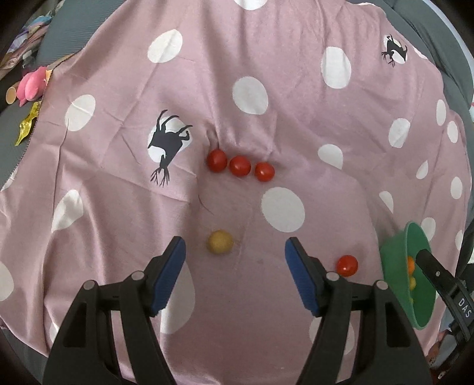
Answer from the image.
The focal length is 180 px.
Which direction, left or right, would you tug the polka-dot cloth at column 363, row 139 to get it nearer the middle of the image? left
Suppose the image is mirrored so that its top and bottom trade places. Is the polka-dot cloth at column 363, row 139 then on the left or right side? right
